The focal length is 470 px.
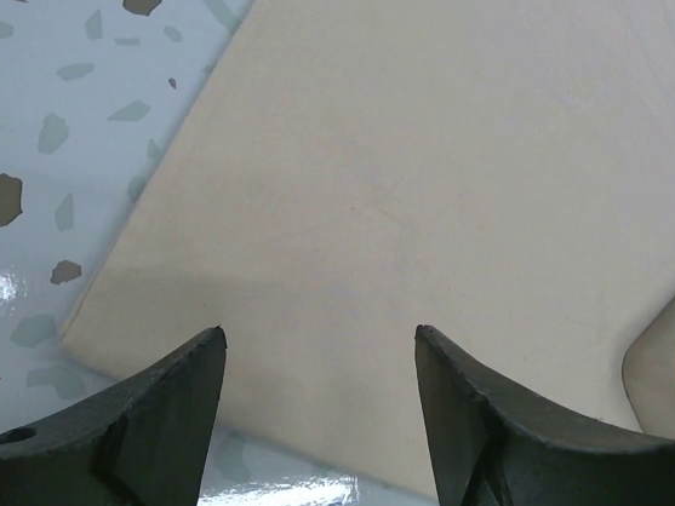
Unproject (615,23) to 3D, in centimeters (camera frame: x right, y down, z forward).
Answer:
(27.2, -22.5, 45.2)

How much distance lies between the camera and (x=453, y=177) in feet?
0.96

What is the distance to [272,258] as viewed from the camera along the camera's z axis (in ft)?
0.72

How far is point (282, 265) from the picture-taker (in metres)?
0.22

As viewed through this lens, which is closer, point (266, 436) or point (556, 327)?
point (266, 436)

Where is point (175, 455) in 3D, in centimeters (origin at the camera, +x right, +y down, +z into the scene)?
(-3.5, 4.4, 10.1)

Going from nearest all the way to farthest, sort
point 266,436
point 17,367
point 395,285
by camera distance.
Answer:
point 17,367 → point 266,436 → point 395,285

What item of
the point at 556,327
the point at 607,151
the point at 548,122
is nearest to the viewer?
the point at 556,327

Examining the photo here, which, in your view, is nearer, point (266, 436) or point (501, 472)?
point (501, 472)

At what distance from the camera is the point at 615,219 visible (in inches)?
14.80

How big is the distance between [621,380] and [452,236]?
0.18 m

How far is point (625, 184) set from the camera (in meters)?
0.40

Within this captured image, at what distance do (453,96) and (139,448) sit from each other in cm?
28.7

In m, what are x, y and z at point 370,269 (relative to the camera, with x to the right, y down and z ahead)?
(0.017, 0.009, 0.247)

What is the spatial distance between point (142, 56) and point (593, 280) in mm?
325

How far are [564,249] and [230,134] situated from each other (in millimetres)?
245

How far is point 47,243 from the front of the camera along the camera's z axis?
6.99 inches

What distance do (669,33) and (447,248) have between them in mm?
461

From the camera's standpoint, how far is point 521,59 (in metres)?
0.36

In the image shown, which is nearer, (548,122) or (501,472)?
(501,472)

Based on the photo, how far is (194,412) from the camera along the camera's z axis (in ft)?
0.38

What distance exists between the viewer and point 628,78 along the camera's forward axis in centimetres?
44.3

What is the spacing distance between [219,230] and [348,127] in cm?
9.6
